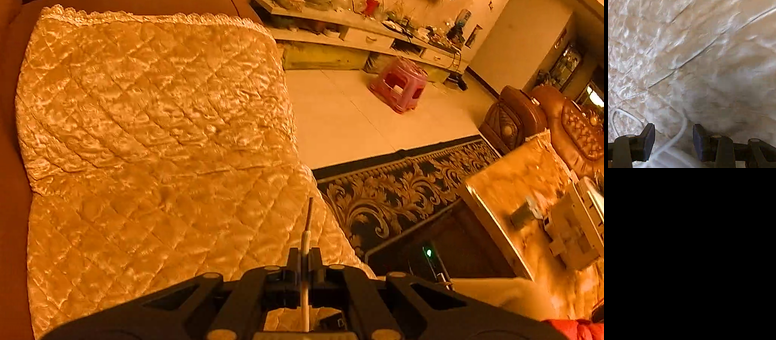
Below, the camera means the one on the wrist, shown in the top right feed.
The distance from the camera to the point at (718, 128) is 14.4cm.
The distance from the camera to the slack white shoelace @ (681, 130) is 17.8cm.
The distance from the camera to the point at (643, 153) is 8.8cm.
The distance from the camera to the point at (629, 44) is 22.2cm.
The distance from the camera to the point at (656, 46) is 18.2cm.
